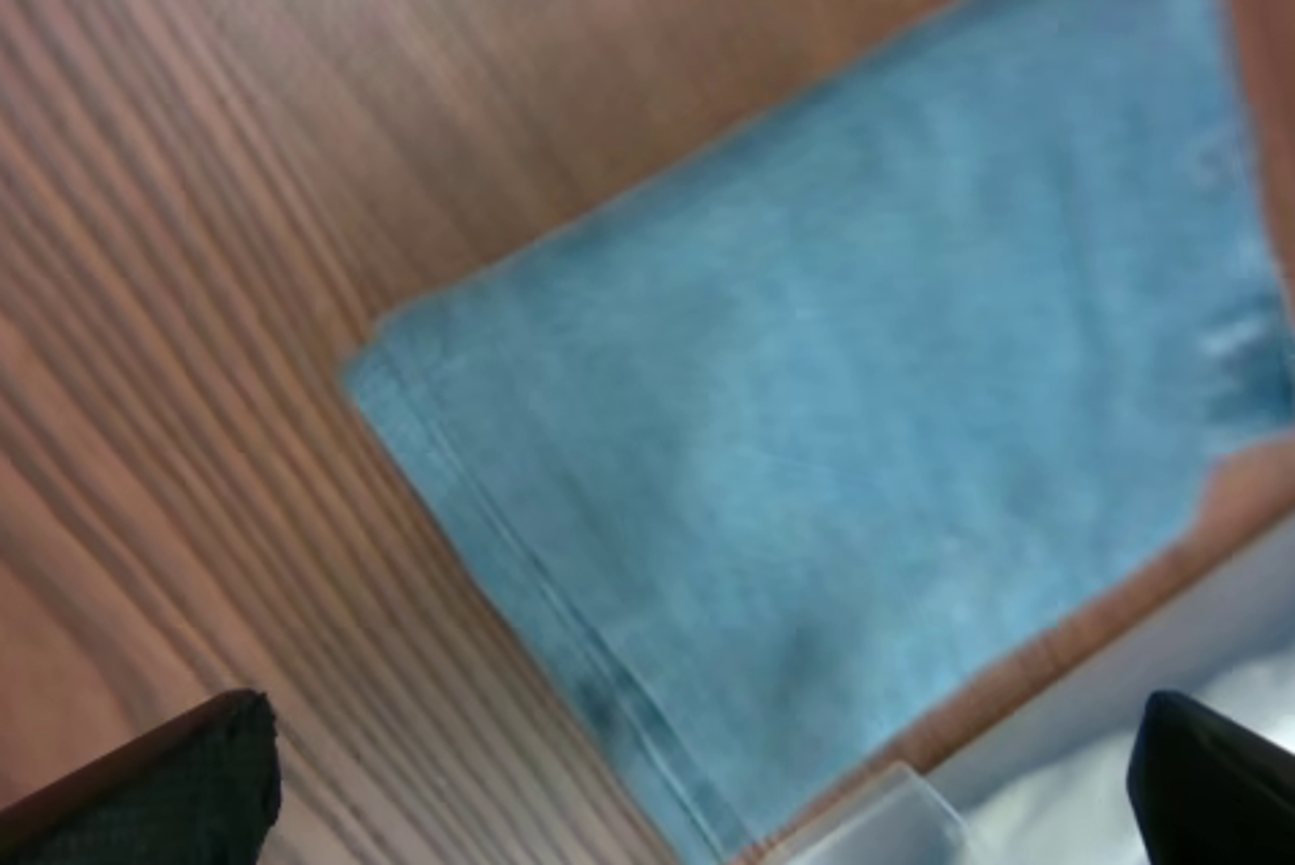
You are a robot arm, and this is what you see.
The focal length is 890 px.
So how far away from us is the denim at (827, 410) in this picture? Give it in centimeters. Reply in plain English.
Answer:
The distance between the lens and the denim at (827, 410) is 21.2 centimeters.
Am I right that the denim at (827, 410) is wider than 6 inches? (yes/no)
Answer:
Yes.
